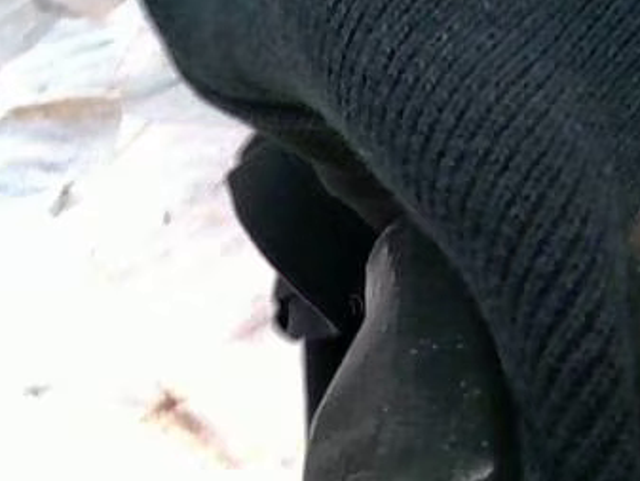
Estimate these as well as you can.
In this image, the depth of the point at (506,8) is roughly 5.9 cm.
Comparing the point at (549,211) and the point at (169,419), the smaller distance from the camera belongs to the point at (549,211).
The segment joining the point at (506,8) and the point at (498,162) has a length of 1.3 cm.
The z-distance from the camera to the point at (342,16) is 6.2 cm.
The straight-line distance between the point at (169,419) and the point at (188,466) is 8.9 cm.
